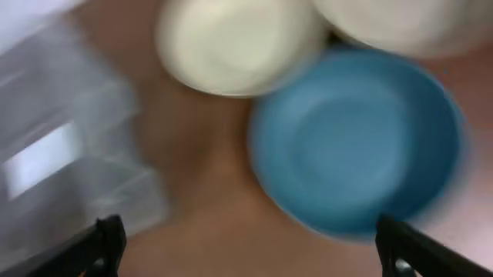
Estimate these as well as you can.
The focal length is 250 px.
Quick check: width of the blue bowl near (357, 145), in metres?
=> 0.214
